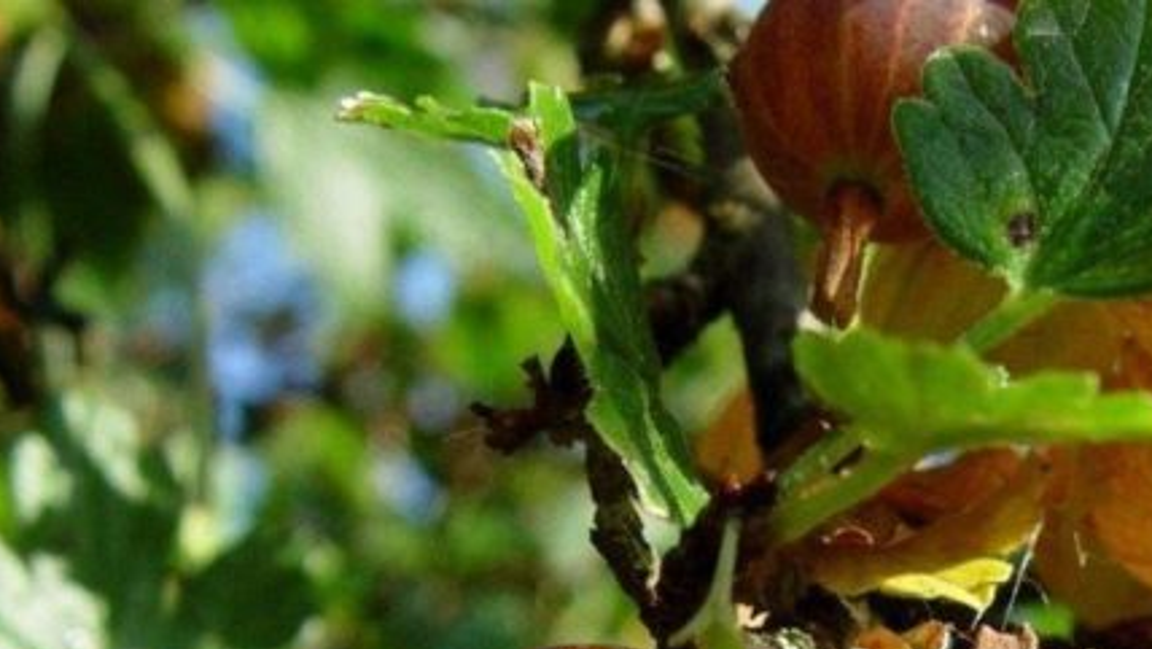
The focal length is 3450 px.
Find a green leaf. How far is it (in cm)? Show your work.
Position in the image: (604, 300)
Edge pixels: (534, 90), (674, 521)
Size in the image = sqrt((674 - 534)^2 + (521 - 90)^2) = 453 px
Physical size: about 2.2 cm
Distance from the camera = focal length * physical size / size in the image = 3450 * 2.2 / 453 = 16.8 cm
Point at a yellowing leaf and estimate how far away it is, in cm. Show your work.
Position in the image: (940, 542)
Edge pixels: (822, 583), (1040, 507)
Size in the image = sqrt((1040 - 822)^2 + (583 - 507)^2) = 231 px
Physical size: about 1.1 cm
Distance from the camera = focal length * physical size / size in the image = 3450 * 1.1 / 231 = 16.4 cm
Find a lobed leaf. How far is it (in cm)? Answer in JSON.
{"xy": [938, 416], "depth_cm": 14.9}
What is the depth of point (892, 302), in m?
0.183
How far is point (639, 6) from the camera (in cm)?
21.9
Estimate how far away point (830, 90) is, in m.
0.174
